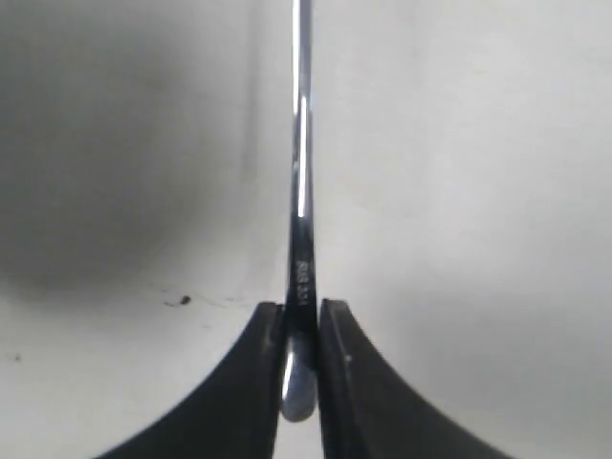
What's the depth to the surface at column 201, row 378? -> 6.9 in.
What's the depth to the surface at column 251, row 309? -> 6.7 in.
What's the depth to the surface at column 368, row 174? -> 6.5 in.
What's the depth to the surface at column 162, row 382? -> 6.8 in.
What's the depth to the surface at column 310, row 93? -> 5.9 in.
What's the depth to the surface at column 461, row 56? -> 6.3 in.
